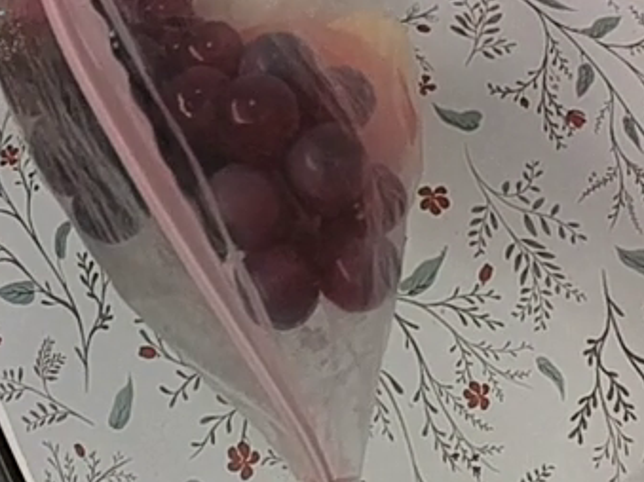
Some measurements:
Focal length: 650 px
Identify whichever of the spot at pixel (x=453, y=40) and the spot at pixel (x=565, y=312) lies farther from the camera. The spot at pixel (x=453, y=40).
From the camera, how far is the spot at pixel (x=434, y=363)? ~318 millimeters.
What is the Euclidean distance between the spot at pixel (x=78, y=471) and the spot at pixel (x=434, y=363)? ~203 millimeters.
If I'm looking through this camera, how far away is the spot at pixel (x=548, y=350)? ~310 millimeters.
